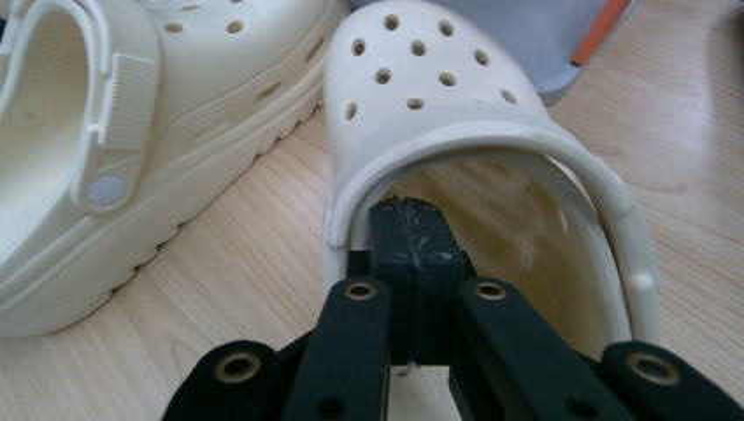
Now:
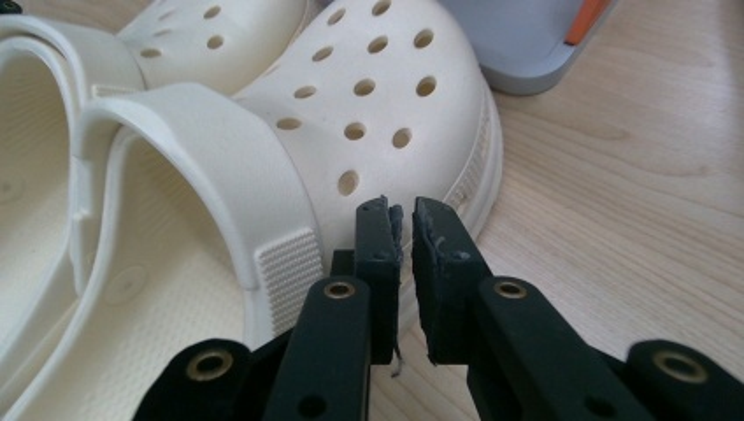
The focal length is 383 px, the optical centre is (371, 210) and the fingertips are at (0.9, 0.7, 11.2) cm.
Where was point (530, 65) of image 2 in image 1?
[538, 80]
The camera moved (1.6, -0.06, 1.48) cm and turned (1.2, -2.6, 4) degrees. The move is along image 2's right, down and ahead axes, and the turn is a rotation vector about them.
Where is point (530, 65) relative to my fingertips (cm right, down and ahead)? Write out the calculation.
Match in image 1: (538, 80)
Lens distortion: small
With the camera's turn undone = (538, 80) rotated by (-1.2, 2.6, -4) degrees = (548, 74)
Shift in x = 548 - 530 = 18 px
Pixels from centre = 548 - 371 = 177 px
Depth = (focal length * move right - pixels from centre * move ahead) / shift = (383 * 1.6 - 177 * 1.48) / 18 = (612.8 - 261.96) / 18 = 350.84 / 18 = 19.5 cm
Right of the camera = (x - centre x) * depth / focal length = (530 - 371) * 19.5 / 383 = 8.1 cm
Down from the camera = (y - centre y) * depth / focal length = (65 - 210) * 19.5 / 383 = -7.4 cm
From the fingertips = (right, down, depth) - fingertips = (8.1, -7.4, 19.5) - (0.9, 0.7, 11.2) = (7.2, -8.1, 8.3) cm
Between the fingers? no
